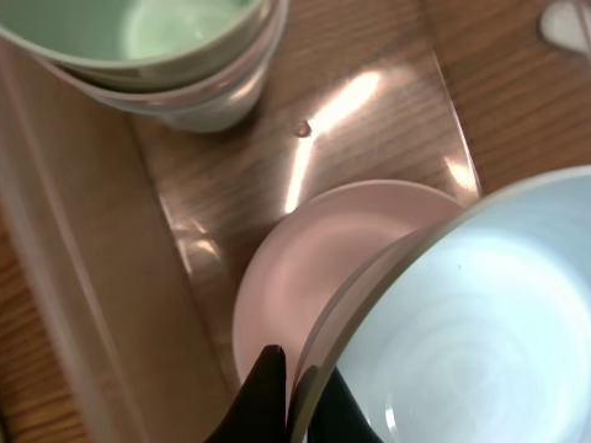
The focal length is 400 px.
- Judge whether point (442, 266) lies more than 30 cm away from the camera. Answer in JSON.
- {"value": false}
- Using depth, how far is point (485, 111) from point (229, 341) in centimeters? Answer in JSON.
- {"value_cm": 18.2}
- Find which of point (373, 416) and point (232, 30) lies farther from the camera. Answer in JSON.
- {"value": "point (373, 416)"}
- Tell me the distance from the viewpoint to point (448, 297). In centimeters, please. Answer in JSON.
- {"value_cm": 10.8}
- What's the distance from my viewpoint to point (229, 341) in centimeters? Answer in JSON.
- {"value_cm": 21.0}
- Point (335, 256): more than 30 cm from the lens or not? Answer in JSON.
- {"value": false}
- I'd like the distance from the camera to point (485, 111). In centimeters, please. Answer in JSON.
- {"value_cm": 21.1}
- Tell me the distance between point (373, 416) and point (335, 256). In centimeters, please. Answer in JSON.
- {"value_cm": 8.9}
